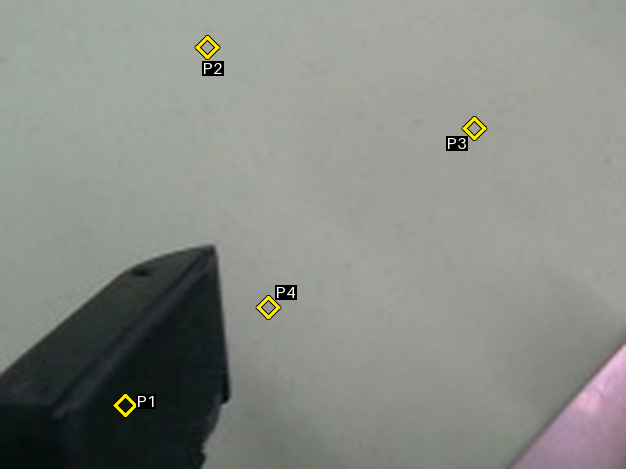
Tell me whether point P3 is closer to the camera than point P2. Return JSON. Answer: {"answer": true}
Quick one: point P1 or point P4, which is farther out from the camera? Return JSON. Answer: {"answer": "point P4"}
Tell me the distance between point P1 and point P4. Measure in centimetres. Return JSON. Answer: {"answer_cm": 9.0}
